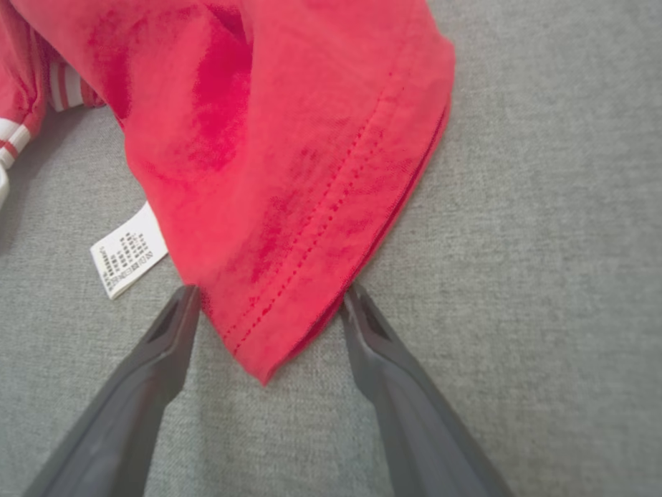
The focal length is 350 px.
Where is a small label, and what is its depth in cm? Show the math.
Position in the image: (130, 249)
Opposite edges: (99, 275), (158, 227)
Apparent size = √((158 − 99)² + (275 − 227)²) = 76 px
Real size ≈ 3.0 cm
Depth = focal length × real size / apparent size = 350 × 3.0 / 76 = 13.8 cm
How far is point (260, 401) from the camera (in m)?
0.10
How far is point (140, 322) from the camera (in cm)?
12.0
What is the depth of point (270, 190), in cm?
9.9
